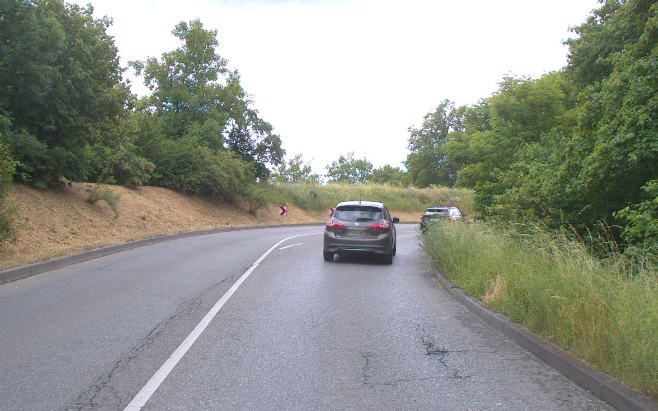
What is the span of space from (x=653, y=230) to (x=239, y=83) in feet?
110

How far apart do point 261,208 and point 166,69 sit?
10.7 meters

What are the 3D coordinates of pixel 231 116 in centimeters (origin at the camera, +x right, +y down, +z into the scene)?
(-651, -567, 4088)

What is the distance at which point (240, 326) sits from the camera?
7373 mm

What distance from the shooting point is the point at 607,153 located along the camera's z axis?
9.09m

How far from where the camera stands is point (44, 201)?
62.1 ft

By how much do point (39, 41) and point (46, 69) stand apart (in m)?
1.89

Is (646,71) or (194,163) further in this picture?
(194,163)

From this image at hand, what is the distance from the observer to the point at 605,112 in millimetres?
10766

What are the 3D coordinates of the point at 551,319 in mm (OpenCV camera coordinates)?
(2370, 1158, 6607)

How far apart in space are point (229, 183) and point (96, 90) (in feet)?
42.7

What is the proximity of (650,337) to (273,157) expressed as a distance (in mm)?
40840

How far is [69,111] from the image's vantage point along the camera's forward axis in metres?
20.3

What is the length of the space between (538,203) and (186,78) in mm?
29051

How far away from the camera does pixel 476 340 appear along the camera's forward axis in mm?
6974

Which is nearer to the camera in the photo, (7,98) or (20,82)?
(20,82)

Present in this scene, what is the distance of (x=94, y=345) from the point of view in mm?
6217

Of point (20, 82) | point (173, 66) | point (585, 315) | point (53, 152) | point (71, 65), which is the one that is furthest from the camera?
point (173, 66)

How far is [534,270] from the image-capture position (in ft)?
23.9

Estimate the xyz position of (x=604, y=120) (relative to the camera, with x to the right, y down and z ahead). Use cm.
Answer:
(451, -133, 1014)

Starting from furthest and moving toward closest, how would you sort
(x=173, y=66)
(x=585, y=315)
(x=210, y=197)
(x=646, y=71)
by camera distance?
1. (x=173, y=66)
2. (x=210, y=197)
3. (x=646, y=71)
4. (x=585, y=315)

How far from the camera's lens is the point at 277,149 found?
148 feet

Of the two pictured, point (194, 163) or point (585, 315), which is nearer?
point (585, 315)
